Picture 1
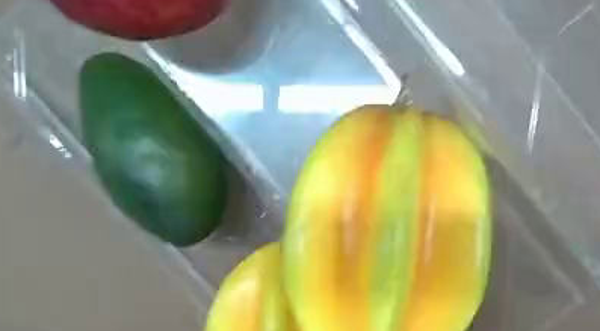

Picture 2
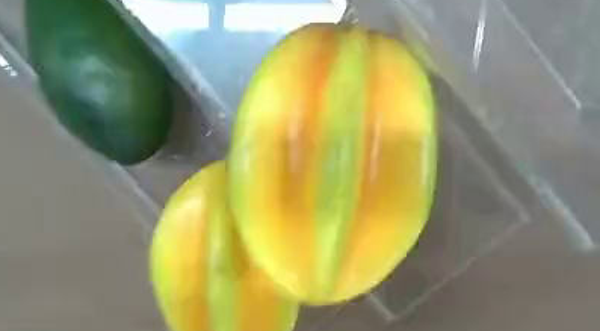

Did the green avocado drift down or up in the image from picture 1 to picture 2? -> up
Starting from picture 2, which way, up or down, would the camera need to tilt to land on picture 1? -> up
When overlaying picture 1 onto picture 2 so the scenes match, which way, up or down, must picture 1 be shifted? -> up
